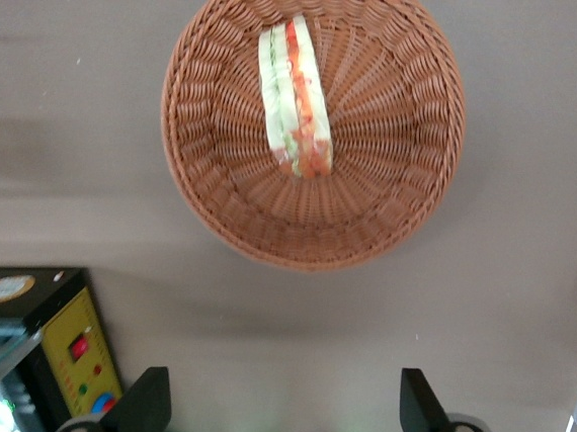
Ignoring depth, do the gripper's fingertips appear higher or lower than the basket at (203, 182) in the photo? Lower.
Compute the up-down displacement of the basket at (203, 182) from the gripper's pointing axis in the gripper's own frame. 7.9 cm up.
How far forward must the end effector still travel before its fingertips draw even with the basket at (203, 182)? 27.9 cm.
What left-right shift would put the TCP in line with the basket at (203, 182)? 10.9 cm left.
